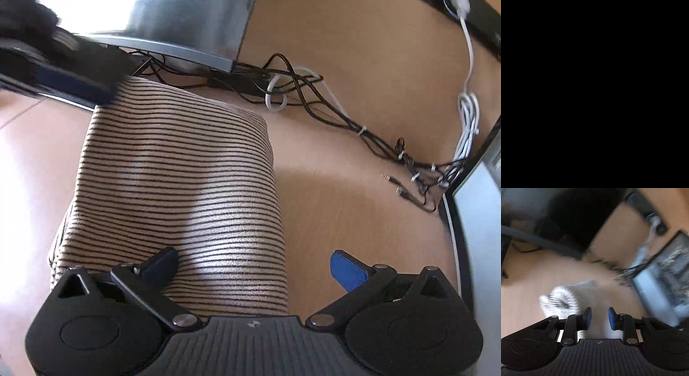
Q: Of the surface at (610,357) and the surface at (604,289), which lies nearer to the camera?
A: The surface at (610,357).
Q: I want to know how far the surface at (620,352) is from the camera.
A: 5.0 cm.
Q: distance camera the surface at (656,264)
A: 49.8 cm.
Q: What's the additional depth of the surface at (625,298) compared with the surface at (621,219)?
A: 7.8 cm.
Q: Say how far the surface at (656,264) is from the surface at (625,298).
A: 25.0 cm.
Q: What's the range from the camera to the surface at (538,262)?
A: 28.8 cm.
